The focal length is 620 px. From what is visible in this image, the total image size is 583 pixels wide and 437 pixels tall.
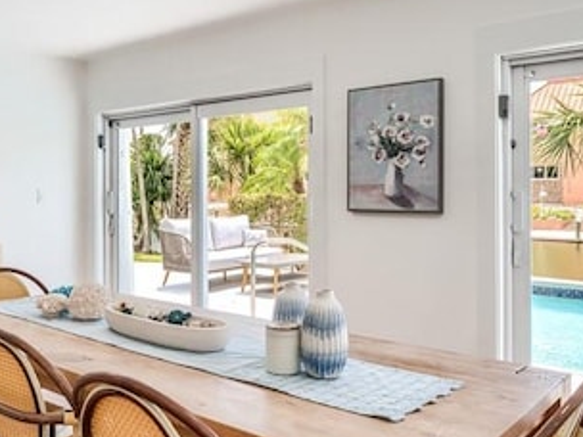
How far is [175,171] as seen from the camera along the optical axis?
480 cm

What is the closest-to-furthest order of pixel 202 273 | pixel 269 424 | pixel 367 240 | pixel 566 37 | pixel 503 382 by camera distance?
pixel 269 424
pixel 503 382
pixel 566 37
pixel 367 240
pixel 202 273

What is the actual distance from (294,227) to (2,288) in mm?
1821

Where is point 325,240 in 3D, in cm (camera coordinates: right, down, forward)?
(19, 13, 378)

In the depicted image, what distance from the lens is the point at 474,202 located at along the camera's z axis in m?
3.23

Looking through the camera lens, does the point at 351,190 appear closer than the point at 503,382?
No

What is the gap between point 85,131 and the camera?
5278 millimetres

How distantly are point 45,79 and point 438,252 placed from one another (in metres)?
3.51

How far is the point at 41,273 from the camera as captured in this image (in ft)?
16.5

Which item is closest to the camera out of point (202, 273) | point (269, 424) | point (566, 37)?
point (269, 424)

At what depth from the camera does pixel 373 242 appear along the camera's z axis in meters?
3.59

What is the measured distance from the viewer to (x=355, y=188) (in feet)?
11.8

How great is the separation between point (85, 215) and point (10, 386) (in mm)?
3922

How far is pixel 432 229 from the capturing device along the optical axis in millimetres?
3379

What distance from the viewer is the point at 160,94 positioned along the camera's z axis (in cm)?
457

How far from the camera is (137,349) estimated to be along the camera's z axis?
1.98 meters

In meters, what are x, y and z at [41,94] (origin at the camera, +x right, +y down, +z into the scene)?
(-2.10, -1.03, 4.96)

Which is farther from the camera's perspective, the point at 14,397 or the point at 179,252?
the point at 179,252

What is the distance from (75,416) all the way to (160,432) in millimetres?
288

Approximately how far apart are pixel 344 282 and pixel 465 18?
1580mm

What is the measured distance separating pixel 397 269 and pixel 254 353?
1.70m

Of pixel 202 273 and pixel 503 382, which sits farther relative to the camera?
pixel 202 273

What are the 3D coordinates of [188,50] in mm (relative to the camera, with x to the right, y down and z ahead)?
(-755, -1222, 4414)
